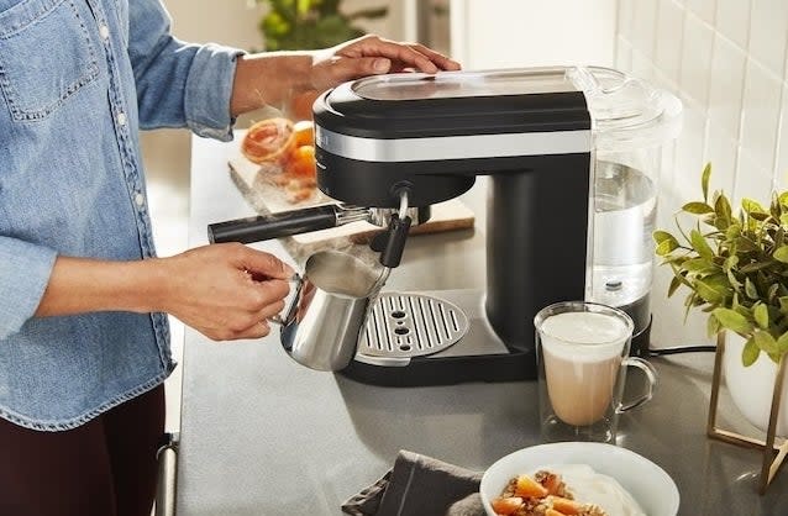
1. Estimate the true distance between the machine top lid near (598, 84) and the espresso machine near (531, 204).
A) 22 cm B) 14 cm
B)
2. From this vantage point, how far off is the drip tray?
A) 56 cm B) 181 cm C) 122 cm D) 83 cm
B)
3. Range to the machine top lid near (598, 84)?
A) 68 cm B) 109 cm C) 174 cm D) 279 cm
C)
4. Could you estimate how far the steam wand is from the camera?
A) 160 cm B) 37 cm C) 77 cm
A)
5. Depth ordering question: the point at (277, 66) in front of the espresso machine relative to the camera?
A) No B) Yes
A)
6. the point at (482, 148) vs the point at (198, 111), which is further away
A) the point at (482, 148) B) the point at (198, 111)
B)
